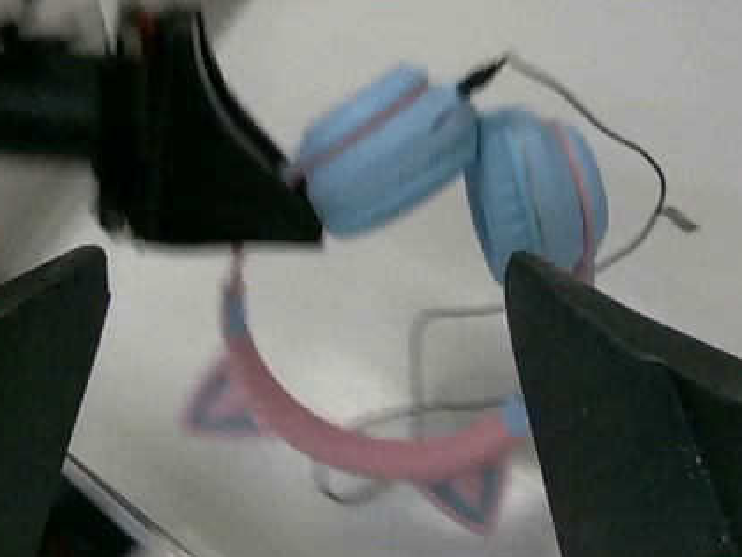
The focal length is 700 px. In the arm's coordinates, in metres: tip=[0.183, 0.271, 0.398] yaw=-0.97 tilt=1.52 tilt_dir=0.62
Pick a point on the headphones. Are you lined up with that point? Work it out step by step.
Headphones: at (407, 137)
Spot straight below the gripper: (561, 549)
Error right in the image: about -0.001 m
Error up in the image: about 0.113 m
Image right, in the arm's axes = (cos(yaw), sin(yaw)) = (cos(-0.97), sin(-0.97)) = (0.565, -0.825)
Image up, in the arm's axes = (-sin(yaw), cos(yaw)) = (0.825, 0.565)
Move = error right * image right + error up * image up = -0.001 * (0.565, -0.825) + 0.113 * (0.825, 0.565) = (0.093, 0.065) m
Target = tip + move = (0.183, 0.271) + (0.093, 0.065) = (0.276, 0.336) m
Distance to move = sqrt(0.093^2 + 0.065^2) = 0.113 m
Lined up (within 0.02 m)? 0.113 >= 0.02, so no
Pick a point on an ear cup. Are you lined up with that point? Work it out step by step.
Ear cup: at (375, 156)
Spot straight below the gripper: (561, 549)
Error right in the image: about -0.016 m
Error up in the image: about 0.108 m
Image right, in the arm's axes = (cos(yaw), sin(yaw)) = (cos(-0.97), sin(-0.97)) = (0.565, -0.825)
Image up, in the arm's axes = (-sin(yaw), cos(yaw)) = (0.825, 0.565)
Move = error right * image right + error up * image up = -0.016 * (0.565, -0.825) + 0.108 * (0.825, 0.565) = (0.080, 0.074) m
Target = tip + move = (0.183, 0.271) + (0.080, 0.074) = (0.263, 0.345) m
Distance to move = sqrt(0.080^2 + 0.074^2) = 0.109 m
Lined up (within 0.02 m)? 0.109 >= 0.02, so no
